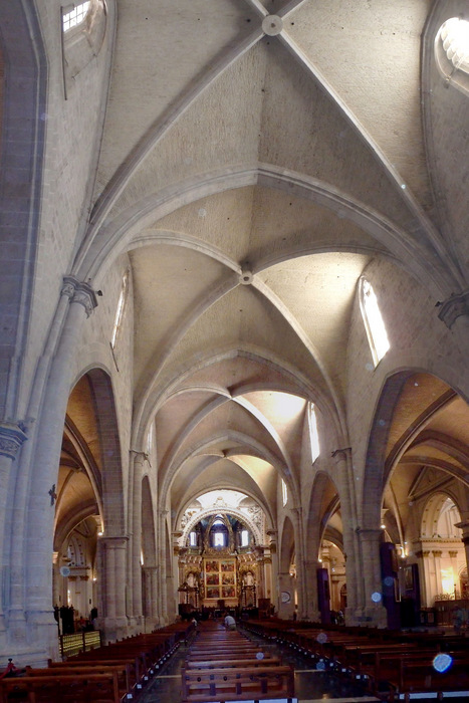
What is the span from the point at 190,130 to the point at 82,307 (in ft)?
16.4

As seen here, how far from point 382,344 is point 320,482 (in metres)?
10.8

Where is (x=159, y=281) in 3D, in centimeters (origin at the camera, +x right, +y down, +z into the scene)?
(-227, -210, 2100)

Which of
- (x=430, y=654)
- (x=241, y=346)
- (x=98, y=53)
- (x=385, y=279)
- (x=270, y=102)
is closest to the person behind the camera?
(x=430, y=654)

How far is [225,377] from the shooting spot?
2875 centimetres

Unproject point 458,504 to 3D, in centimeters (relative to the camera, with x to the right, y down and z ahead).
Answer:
(963, 658, 2998)

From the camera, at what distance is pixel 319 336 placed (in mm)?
23453

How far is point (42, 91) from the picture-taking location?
1084cm

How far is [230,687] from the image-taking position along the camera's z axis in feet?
28.6

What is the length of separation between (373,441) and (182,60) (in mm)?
12412

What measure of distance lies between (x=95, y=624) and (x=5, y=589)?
35.2 ft

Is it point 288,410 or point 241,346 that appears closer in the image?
point 241,346

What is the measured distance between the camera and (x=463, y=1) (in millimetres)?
12508

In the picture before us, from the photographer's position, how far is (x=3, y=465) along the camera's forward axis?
34.2ft

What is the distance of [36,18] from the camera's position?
32.1ft

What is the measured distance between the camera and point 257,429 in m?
34.2

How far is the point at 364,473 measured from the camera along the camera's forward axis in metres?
22.1

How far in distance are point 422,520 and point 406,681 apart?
24905 mm

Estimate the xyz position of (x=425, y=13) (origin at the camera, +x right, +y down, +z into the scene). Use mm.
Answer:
(3697, -6548, 13516)

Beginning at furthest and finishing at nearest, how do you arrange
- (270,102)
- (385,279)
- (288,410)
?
(288,410)
(385,279)
(270,102)

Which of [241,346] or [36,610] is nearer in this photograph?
[36,610]

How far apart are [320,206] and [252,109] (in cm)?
334

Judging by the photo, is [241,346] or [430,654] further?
[241,346]
